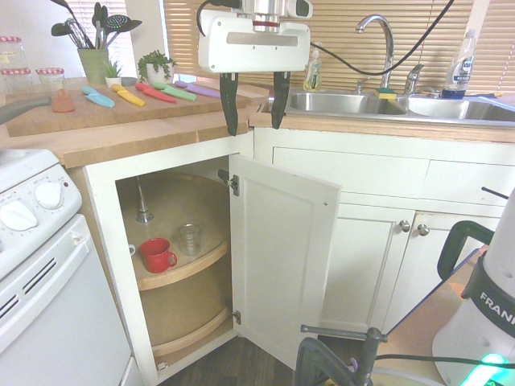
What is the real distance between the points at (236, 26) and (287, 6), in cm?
8.2
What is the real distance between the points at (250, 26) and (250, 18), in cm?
1.2
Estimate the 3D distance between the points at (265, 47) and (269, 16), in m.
0.04
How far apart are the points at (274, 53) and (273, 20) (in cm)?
5.0
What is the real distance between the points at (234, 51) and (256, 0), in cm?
7.1
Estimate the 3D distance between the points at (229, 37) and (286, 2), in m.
0.10
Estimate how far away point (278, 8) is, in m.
0.44
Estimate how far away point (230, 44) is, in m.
0.45
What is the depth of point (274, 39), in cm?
49.0
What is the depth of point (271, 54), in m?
0.49
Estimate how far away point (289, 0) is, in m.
0.45
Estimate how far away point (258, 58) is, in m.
0.48
